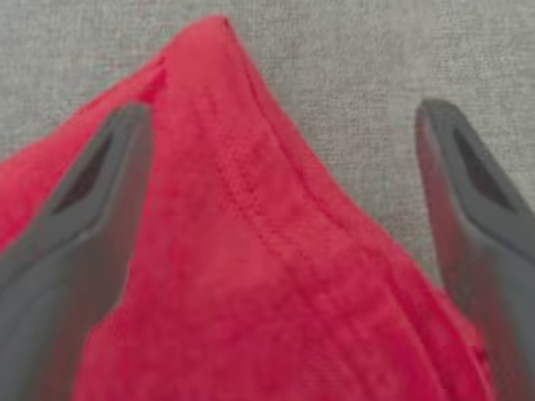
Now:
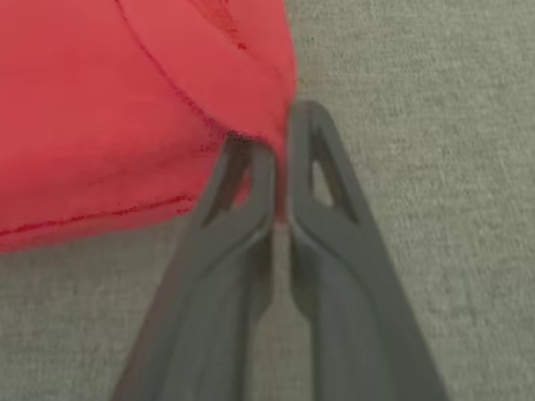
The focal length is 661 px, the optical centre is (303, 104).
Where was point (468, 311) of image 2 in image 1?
out of view
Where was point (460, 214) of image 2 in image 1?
out of view
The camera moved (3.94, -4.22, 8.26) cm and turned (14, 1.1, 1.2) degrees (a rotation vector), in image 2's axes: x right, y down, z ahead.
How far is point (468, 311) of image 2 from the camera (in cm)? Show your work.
Same point in image 1: out of view, so can't triangulate
Depth ≈ 14.1 cm
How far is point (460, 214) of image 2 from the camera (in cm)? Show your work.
Same point in image 1: out of view, so can't triangulate
Depth ≈ 15.5 cm
